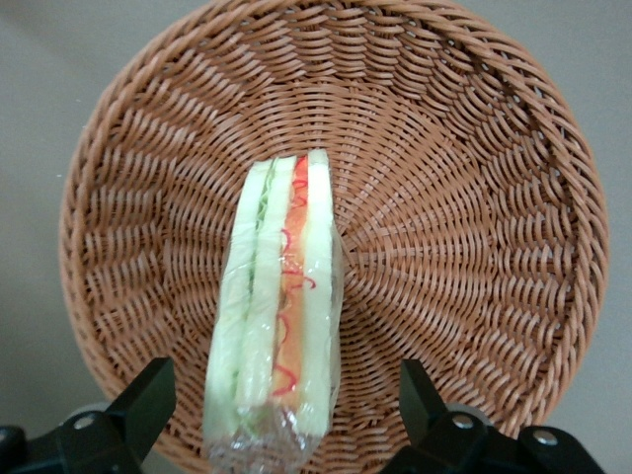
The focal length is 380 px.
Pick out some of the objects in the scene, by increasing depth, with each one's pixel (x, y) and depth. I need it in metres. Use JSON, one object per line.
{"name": "wrapped sandwich", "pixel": [273, 381], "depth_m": 0.142}
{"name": "brown wicker basket", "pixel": [471, 217], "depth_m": 0.233}

